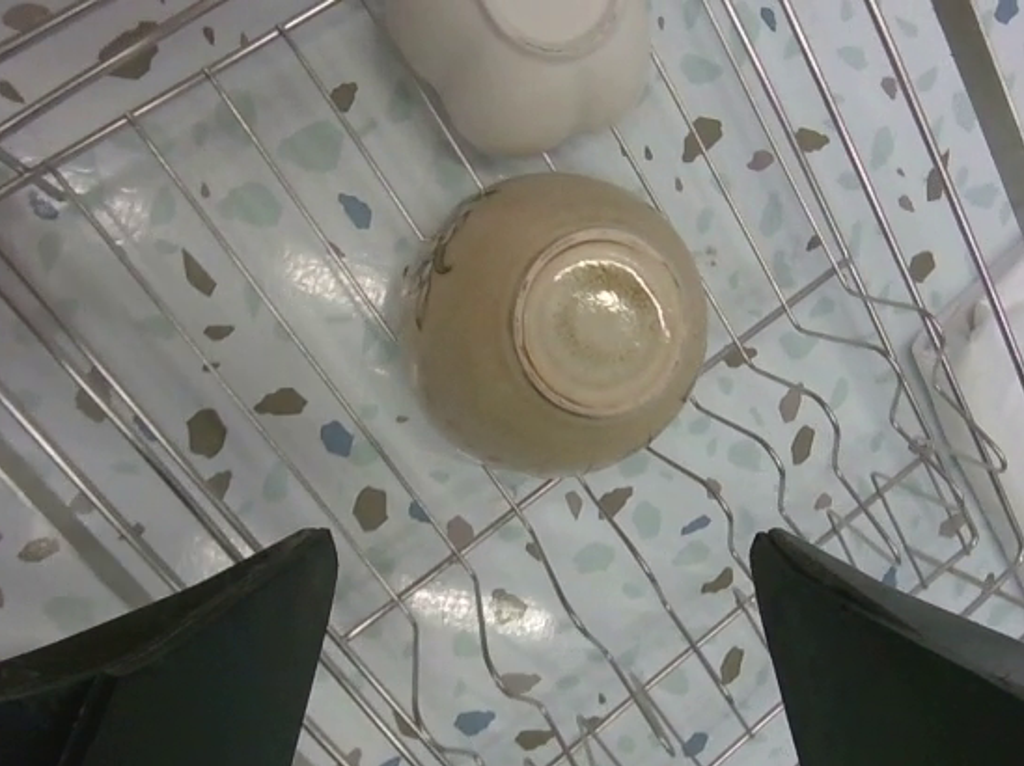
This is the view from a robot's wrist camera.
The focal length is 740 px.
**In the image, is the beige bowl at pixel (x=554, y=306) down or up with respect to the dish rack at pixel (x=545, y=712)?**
up

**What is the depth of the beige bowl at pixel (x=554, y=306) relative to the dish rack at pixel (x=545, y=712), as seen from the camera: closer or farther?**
closer

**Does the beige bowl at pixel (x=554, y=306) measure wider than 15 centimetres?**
no

